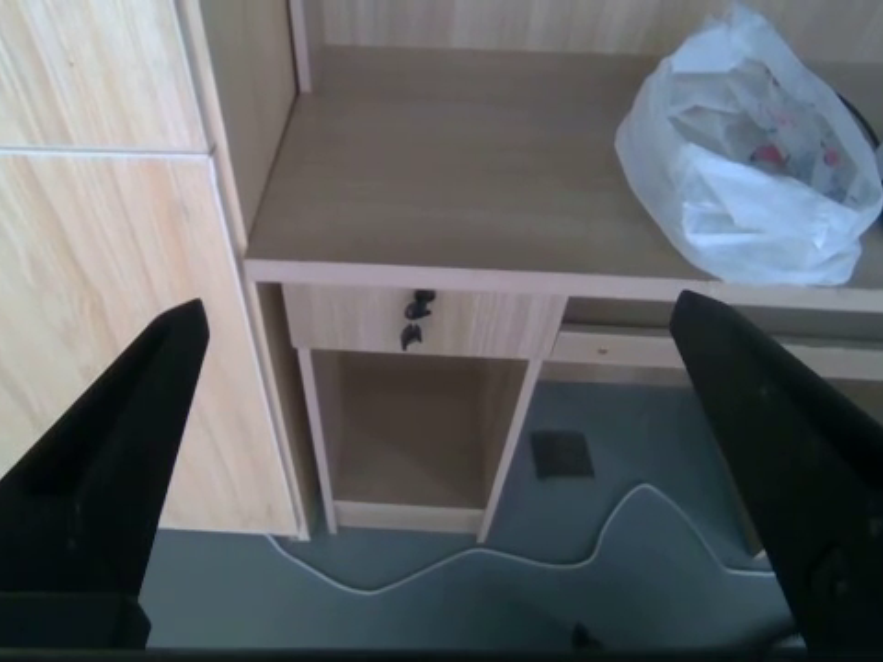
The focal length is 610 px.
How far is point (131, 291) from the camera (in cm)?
56.6
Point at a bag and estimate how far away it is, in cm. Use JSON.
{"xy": [758, 192], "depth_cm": 47.2}
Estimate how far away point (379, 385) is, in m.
1.075
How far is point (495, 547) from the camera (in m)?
1.001
